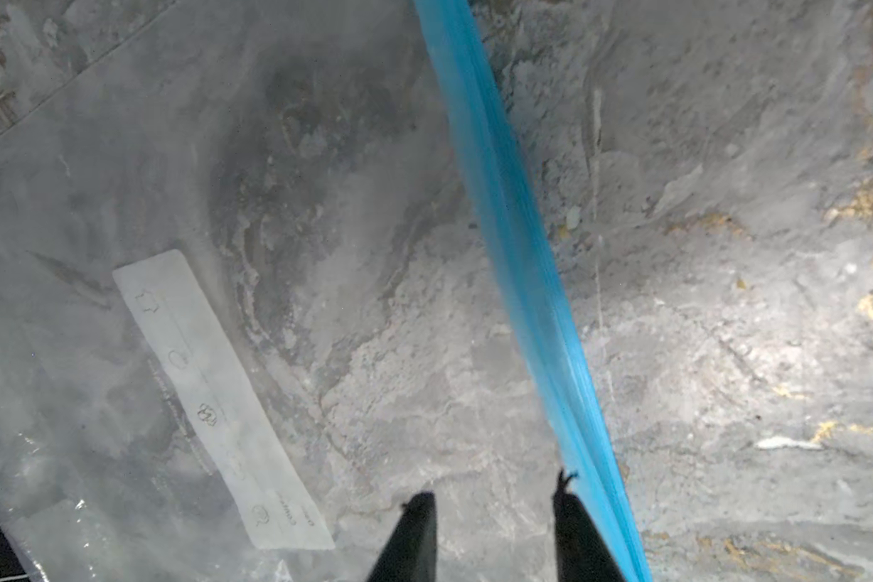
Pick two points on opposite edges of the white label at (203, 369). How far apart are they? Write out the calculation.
Actual size ≈ 14.0 cm
Opposite edges: (145, 260), (297, 548)
Size in pixels = √((297 - 145)² + (548 - 260)²) = 326 px
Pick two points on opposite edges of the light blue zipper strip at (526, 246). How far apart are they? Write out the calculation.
Actual size ≈ 1.8 cm
Opposite edges: (490, 258), (547, 240)
Size in pixels = √((547 - 490)² + (258 - 240)²) = 60 px
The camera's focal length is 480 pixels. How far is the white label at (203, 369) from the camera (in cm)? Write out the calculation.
Distance from the camera = focal length · actual size / size in pixels = 480 · 14.0 / 326 = 20.6 cm
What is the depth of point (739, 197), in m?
0.110
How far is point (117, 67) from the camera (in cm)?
16.3
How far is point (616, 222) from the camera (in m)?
0.121
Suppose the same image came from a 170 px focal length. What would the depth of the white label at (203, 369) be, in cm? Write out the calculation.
Distance from the camera = focal length · actual size / size in pixels = 170 · 14.0 / 326 = 7.3 cm
